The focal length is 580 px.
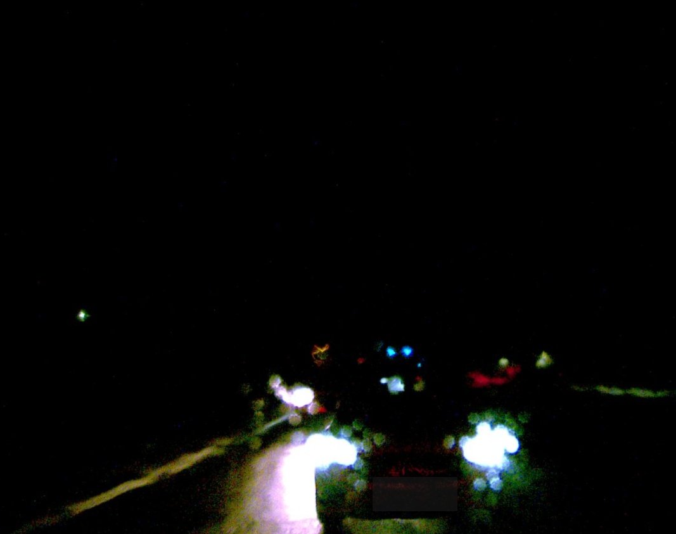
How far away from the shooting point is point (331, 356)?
7161cm

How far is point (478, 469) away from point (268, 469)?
5.53m

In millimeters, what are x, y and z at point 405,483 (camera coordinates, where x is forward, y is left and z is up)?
(4587, -547, -1786)

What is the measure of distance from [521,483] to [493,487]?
121 inches

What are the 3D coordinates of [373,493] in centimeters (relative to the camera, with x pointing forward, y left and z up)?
(478, -29, -194)

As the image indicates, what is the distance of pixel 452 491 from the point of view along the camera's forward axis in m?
4.85

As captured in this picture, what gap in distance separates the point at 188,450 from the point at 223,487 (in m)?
3.18

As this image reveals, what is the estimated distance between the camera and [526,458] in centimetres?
973

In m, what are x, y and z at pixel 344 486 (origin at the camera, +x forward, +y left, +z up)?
(4.80, -0.04, -1.87)

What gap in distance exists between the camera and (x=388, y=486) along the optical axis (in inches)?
195

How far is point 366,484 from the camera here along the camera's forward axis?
472 cm

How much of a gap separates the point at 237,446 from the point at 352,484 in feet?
29.9

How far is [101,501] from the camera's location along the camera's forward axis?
7.43 m

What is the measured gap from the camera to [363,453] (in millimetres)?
4959

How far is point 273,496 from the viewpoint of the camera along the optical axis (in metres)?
7.56

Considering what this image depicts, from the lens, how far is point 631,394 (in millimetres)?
19819

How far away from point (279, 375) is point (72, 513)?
6086 cm
